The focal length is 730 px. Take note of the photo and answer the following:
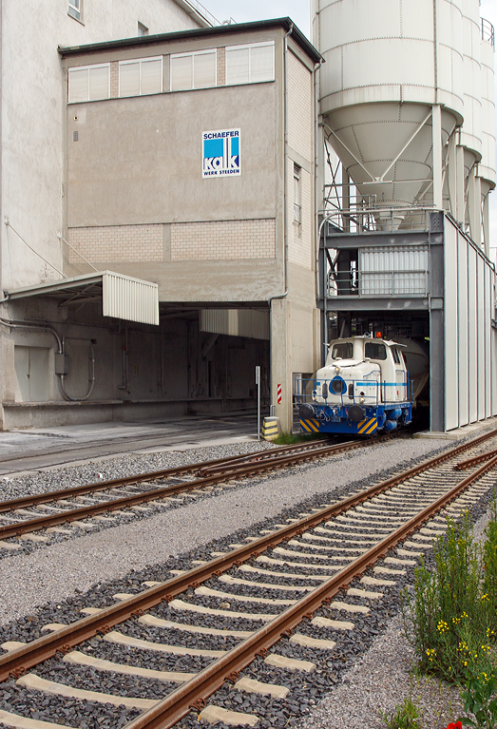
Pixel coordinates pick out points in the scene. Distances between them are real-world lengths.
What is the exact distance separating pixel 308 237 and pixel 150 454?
1139 cm

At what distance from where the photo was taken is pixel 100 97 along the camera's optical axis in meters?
24.8

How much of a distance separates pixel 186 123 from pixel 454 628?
21.3m

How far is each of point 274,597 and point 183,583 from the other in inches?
33.4

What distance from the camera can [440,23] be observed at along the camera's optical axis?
2618 centimetres

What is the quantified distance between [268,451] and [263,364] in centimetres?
2652

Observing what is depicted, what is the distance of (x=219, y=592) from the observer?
22.0ft

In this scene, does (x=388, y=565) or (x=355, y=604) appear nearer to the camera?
(x=355, y=604)

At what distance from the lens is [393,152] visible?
2666 cm

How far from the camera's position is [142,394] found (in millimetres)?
30660

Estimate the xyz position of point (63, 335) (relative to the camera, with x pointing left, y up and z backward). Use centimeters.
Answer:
(648, 103, -2531)

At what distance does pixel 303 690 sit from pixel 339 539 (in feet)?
13.9

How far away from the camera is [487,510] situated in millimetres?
10529

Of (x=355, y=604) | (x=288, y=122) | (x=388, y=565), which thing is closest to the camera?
(x=355, y=604)

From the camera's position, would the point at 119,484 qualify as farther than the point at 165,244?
No

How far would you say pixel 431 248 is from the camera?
24.2 metres

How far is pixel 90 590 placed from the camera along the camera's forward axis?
6.76 m

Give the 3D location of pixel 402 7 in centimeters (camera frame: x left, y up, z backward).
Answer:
(-550, 1276, -2595)

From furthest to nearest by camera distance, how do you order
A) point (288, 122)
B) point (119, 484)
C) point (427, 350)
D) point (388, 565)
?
point (427, 350)
point (288, 122)
point (119, 484)
point (388, 565)

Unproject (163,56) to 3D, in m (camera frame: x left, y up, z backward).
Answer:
(2.81, 10.22, -23.98)

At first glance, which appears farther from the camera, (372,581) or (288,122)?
(288,122)

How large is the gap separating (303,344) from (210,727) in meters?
20.7

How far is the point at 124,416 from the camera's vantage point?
95.6 ft
